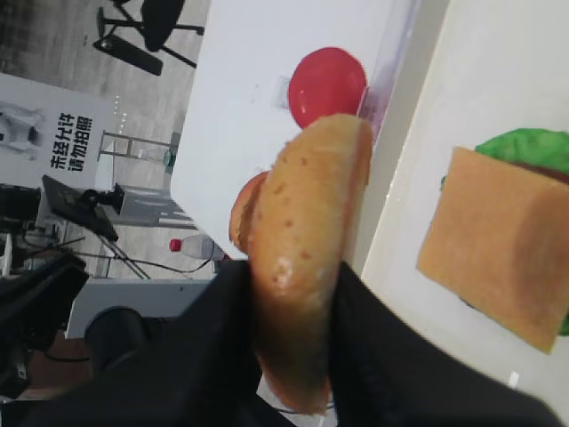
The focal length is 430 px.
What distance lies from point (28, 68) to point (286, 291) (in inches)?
287.53

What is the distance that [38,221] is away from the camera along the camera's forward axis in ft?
4.27

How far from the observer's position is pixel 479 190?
0.25 meters

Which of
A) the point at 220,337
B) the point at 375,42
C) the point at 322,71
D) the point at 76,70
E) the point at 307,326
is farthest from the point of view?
the point at 76,70

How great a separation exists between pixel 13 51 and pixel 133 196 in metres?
6.25

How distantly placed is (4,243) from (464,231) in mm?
3906

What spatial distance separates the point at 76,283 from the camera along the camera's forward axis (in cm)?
40.0

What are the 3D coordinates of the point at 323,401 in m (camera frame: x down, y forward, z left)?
(0.055, 0.118, -0.010)

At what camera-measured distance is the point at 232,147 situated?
60.1 cm

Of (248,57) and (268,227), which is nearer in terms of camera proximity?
(268,227)

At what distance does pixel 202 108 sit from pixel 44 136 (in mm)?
1978

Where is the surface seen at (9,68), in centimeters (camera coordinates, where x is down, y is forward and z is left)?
(-187.4, 622.0, 395.0)

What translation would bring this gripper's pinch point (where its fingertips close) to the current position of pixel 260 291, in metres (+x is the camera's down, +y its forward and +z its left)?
(-0.003, -0.016, 0.006)

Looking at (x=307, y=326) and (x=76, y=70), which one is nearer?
(x=307, y=326)

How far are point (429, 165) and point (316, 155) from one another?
9.85 inches

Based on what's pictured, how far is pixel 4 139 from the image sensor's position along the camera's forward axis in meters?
2.22

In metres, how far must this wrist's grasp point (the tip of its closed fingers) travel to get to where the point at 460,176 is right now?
0.18

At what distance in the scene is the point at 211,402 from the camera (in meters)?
0.07

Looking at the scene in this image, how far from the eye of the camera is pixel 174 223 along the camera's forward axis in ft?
4.34

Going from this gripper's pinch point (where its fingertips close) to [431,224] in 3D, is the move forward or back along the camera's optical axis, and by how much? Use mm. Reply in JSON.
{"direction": "forward", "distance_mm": 151}

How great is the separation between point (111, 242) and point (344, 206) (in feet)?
3.66

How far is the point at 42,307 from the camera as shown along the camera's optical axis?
1.242ft

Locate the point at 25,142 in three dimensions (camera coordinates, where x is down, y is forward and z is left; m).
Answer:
(-0.295, 2.266, 1.355)

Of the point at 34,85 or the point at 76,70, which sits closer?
the point at 34,85

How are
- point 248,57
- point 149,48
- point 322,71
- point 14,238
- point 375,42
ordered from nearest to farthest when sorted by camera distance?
1. point 322,71
2. point 375,42
3. point 248,57
4. point 149,48
5. point 14,238

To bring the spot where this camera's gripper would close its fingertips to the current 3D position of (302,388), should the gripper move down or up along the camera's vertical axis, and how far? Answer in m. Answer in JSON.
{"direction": "down", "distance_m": 0.024}

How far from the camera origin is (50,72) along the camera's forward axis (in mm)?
5857
